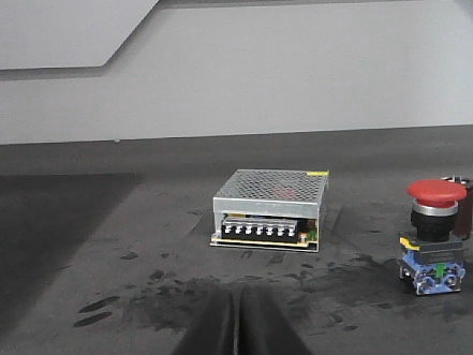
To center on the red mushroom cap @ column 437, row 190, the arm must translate right.
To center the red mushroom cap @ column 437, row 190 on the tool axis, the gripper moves 14.2cm to the right and 6.3cm down.
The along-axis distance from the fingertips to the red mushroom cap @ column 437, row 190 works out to 23.9cm.
